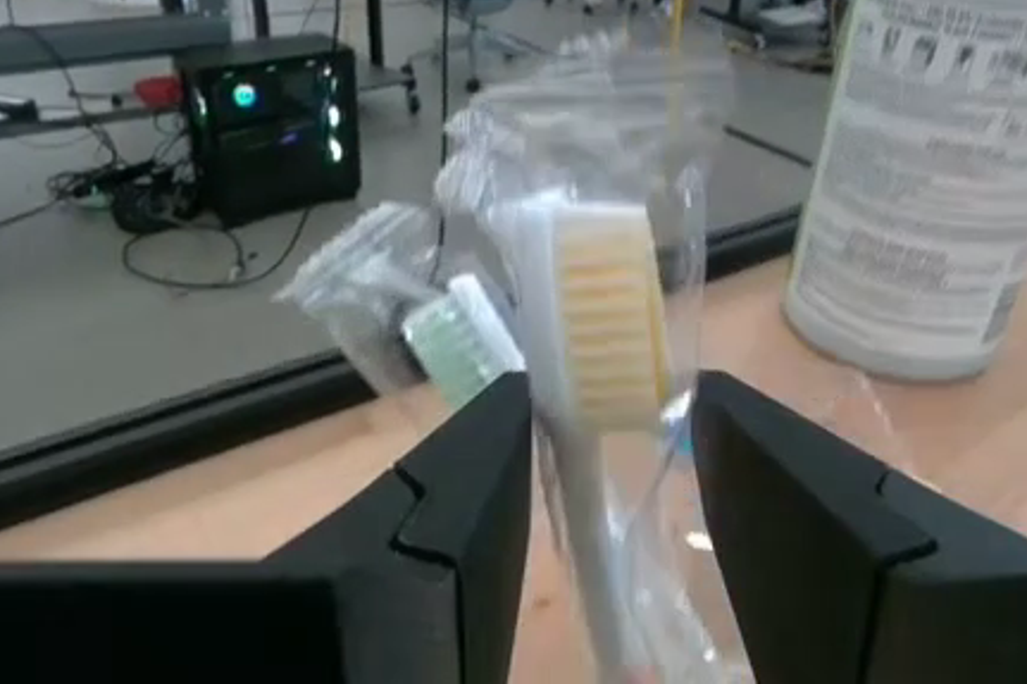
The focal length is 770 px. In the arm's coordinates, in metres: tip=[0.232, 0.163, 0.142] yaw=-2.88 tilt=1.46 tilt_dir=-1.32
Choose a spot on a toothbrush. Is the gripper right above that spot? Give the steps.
Toothbrush: at (461, 339)
Going straight down, the gripper lands at: (608, 397)
Offset right in the image ≈ -0.023 m
Offset up in the image ≈ 0.025 m
Image right, in the arm's axes = (cos(yaw), sin(yaw)) = (cos(-2.88), sin(-2.88)) = (-0.966, -0.259)
Image up, in the arm's axes = (-sin(yaw), cos(yaw)) = (0.259, -0.966)
Move = offset right × image right + offset up × image up = -0.023 × (-0.966, -0.259) + 0.025 × (0.259, -0.966) = (0.029, -0.018) m
Target = tip + move = (0.232, 0.163) + (0.029, -0.018) = (0.261, 0.145) m
Length of the move = √(0.029² + (-0.018)²) = 0.034 m
Lined up (within 0.02 m)? 0.034 ≥ 0.02, so no
